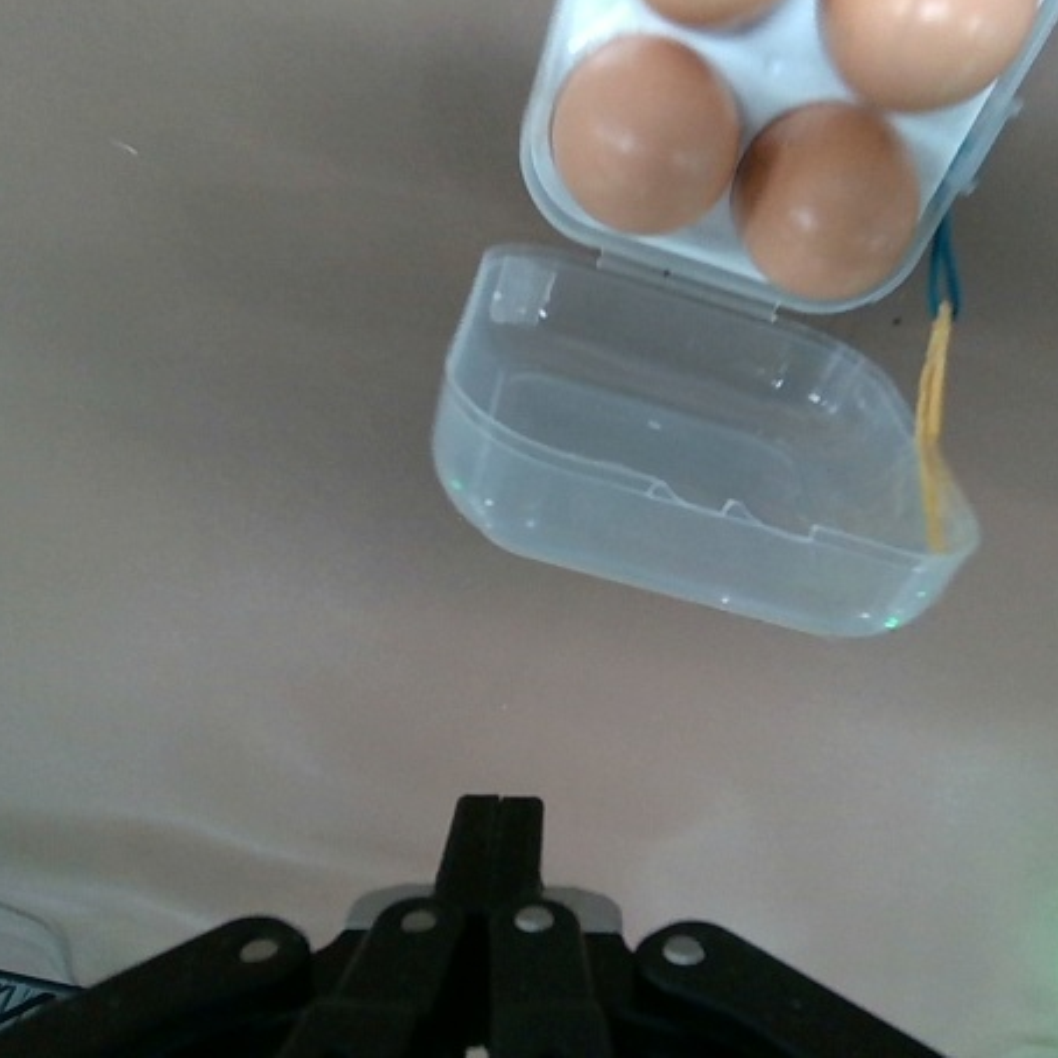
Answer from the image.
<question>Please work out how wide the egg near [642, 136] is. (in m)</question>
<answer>The span of the egg near [642, 136] from edge to edge is 0.044 m.</answer>
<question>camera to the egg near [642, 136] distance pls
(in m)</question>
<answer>The egg near [642, 136] appears at a camera distance of 0.198 m.</answer>
